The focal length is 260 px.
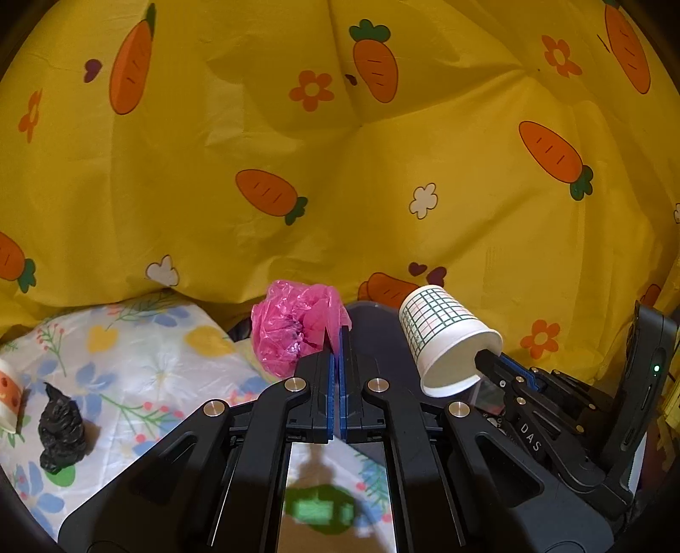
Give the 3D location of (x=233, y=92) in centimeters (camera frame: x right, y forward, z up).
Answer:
(-18.3, 35.2, 31.5)

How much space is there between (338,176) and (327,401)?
526 millimetres

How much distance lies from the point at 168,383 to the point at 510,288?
0.56 meters

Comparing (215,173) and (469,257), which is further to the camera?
(469,257)

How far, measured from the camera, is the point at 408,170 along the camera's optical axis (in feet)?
1.54

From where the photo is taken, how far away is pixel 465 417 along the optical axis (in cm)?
6.0

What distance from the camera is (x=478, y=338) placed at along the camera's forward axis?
0.509ft

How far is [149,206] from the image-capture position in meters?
0.28

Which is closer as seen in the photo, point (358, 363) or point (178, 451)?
point (178, 451)

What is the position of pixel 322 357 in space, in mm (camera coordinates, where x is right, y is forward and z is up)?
(-6, 101, -35)

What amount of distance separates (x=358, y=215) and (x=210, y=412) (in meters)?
0.52

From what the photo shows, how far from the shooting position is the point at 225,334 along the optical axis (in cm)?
37.4

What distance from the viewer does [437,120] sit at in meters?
0.41

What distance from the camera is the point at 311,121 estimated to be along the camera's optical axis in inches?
17.41

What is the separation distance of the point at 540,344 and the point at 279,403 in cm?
51.5

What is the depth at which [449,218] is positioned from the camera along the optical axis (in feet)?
1.41

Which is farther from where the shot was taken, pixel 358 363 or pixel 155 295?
pixel 155 295

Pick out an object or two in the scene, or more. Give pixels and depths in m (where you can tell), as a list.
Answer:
- yellow carrot-print curtain (340,170): 0.536 m
- black crumpled bag (62,430)
- crumpled pink plastic bag (293,326): 0.142 m
- floral cloth (140,353): 0.270 m
